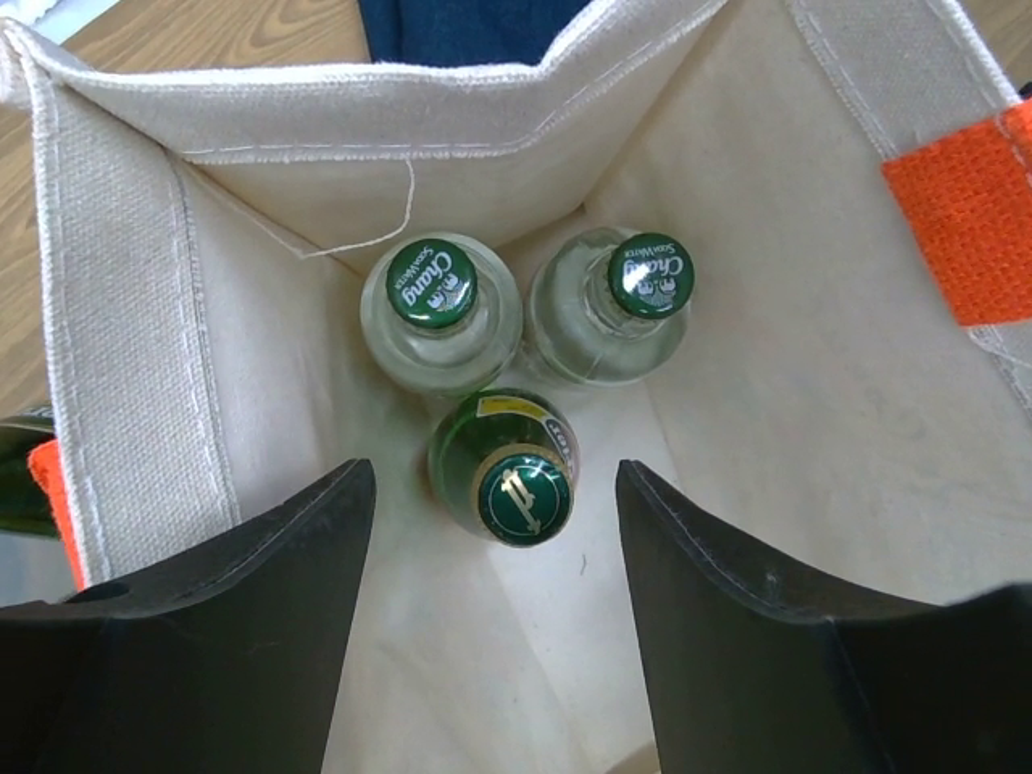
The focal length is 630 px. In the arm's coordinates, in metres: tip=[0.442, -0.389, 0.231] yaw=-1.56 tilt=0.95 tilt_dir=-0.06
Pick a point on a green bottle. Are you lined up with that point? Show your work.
Green bottle: pixel (503, 486)
Spot straight below the gripper: (490, 470)
Gap right in the image ≈ 0.003 m
Gap up in the image ≈ -0.004 m
Image right, in the arm's axes = (cos(yaw), sin(yaw)) = (cos(-1.56), sin(-1.56)) = (0.011, -1.000)
Image up, in the arm's axes = (-sin(yaw), cos(yaw)) = (1.000, 0.011)
Move = gap right × image right + gap up × image up = 0.003 × (0.011, -1.000) + (-0.004) × (1.000, 0.011) = (-0.004, -0.003) m
Goal = tip + move = (0.442, -0.389) + (-0.004, -0.003) = (0.438, -0.392) m
Length of the move = √((-0.004)² + (-0.003)²) = 0.005 m
Lined up (within 0.02 m)? 0.005 < 0.02, so yes
